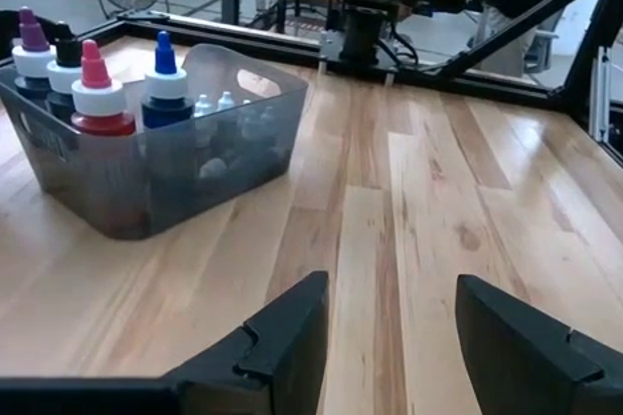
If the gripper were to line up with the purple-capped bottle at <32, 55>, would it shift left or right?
left
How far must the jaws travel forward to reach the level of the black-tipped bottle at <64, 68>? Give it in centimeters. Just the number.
18.6
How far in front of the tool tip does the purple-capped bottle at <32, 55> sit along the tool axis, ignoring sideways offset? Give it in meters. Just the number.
0.198
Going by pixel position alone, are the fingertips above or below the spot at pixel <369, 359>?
above
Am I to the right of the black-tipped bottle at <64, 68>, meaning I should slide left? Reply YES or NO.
YES
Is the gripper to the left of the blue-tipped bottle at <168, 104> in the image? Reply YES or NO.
NO
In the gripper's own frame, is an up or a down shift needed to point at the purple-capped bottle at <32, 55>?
up
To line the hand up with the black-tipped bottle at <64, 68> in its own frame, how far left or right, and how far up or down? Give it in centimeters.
19.7 to the left, 5.4 up
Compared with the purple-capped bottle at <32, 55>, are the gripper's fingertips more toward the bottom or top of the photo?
bottom
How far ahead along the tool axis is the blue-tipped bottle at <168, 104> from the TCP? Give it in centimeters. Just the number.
21.1
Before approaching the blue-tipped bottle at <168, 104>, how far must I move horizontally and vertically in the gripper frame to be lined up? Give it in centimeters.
14.6 to the left, 3.0 up
